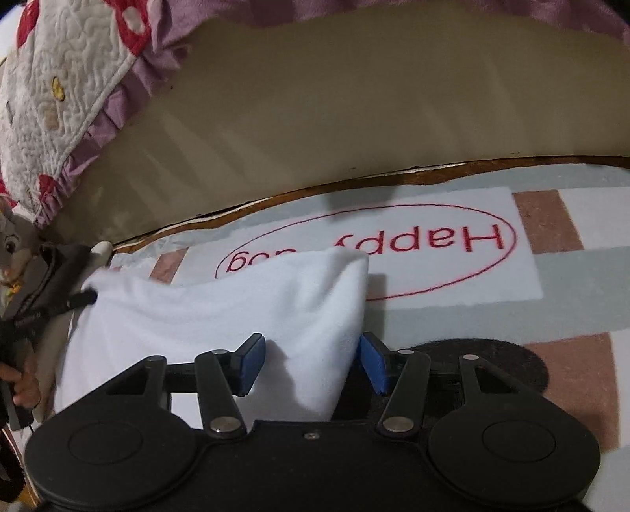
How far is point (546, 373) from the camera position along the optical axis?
0.113 meters

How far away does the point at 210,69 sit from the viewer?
0.218m

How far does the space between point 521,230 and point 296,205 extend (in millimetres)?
217

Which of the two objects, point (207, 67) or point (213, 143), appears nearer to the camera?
point (207, 67)

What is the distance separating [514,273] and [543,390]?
0.078 metres

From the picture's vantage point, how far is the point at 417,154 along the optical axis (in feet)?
0.814

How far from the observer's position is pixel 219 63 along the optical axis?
0.211 m

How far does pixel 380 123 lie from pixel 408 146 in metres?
0.034

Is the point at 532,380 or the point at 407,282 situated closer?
the point at 532,380

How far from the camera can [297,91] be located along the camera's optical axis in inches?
8.94

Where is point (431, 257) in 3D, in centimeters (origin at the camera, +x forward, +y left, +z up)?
(19.2, -8.5, 1.2)

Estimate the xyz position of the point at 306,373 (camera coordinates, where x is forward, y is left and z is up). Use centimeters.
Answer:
(13.2, 0.1, -4.6)

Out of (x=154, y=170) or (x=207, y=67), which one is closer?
(x=207, y=67)

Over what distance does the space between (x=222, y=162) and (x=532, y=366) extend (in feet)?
1.139

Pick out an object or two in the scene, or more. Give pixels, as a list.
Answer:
- plush toy (12, 244)

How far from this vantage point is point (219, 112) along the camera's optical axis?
10.19 inches

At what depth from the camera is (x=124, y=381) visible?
74 mm

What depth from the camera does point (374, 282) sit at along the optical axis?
0.660 feet
